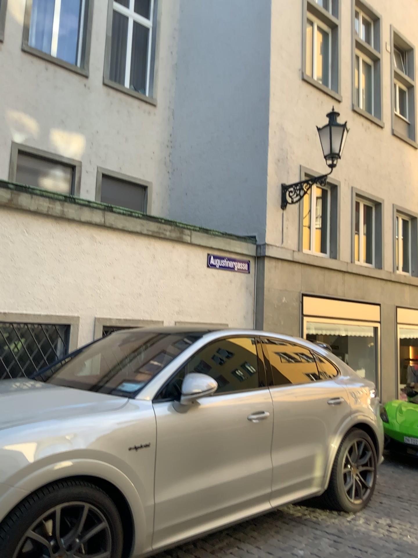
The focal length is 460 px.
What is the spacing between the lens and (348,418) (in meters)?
4.26

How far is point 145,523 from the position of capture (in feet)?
8.84

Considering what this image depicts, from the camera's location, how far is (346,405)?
4.23 meters

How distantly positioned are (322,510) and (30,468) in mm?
2931

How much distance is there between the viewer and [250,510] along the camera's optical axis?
3.30 metres

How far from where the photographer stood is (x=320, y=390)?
4062 millimetres

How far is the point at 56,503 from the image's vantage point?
2.33 metres

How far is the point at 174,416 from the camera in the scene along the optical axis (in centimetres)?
293

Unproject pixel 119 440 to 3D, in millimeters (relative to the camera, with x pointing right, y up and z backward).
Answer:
(-503, -951, -2635)

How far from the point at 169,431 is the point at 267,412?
0.95m

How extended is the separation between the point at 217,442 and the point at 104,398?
839mm

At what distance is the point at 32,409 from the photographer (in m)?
2.65

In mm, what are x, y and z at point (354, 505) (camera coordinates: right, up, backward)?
(1327, -2103, -4188)

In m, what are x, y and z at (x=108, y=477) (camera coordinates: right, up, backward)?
(-0.54, -1.11, -2.53)

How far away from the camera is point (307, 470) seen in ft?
12.5
